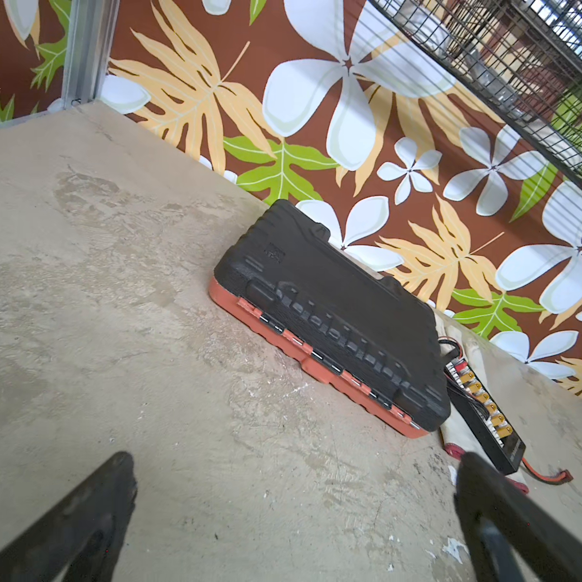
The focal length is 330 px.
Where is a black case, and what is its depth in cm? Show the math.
Position in the image: (357, 316)
Endpoints: (243, 235), (445, 388)
Apparent size = √((445 − 243)² + (388 − 235)²) = 253 px
True size ≈ 25.4 cm
Distance from the camera = focal length × true size ÷ apparent size = 330 × 25.4 ÷ 253 = 33.1 cm
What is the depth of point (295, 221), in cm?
41.6
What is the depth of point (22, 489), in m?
0.169
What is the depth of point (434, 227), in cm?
58.5
